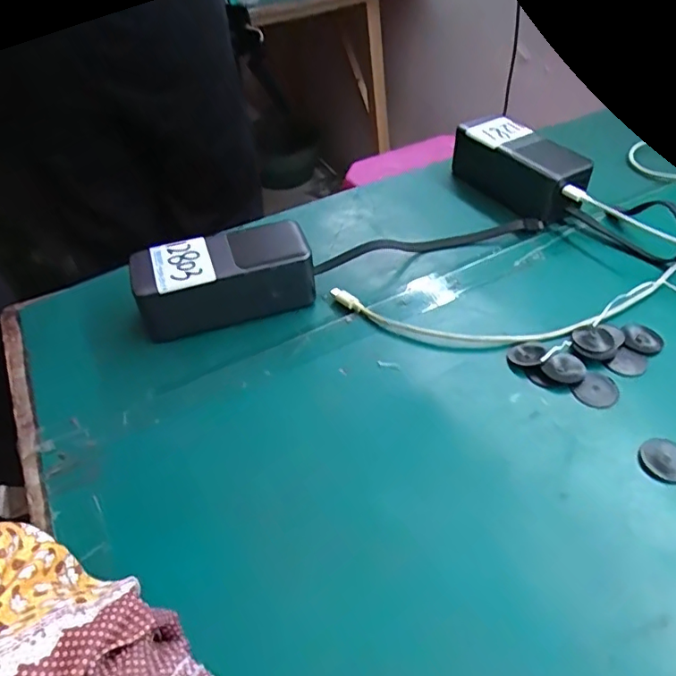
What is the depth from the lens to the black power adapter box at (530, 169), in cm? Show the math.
Opposite edges: (457, 126), (585, 190)
Real span across the line of sight ≈ 13.5 cm
Span in the image = sqrt((585 - 457)^2 + (190 - 126)^2) = 143 px
Focal length ≈ 560 px
Distance from the camera = focal length * real span / span in the image = 560 * 13.5 / 143 = 52.9 cm
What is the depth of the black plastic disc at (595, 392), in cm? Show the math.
Opposite edges: (586, 373), (616, 402)
Real span across the line of sight ≈ 2.7 cm
Span in the image = sqrt((616 - 586)^2 + (402 - 373)^2) = 42 px
Distance from the camera = focal length * real span / span in the image = 560 * 2.7 / 42 = 36.0 cm
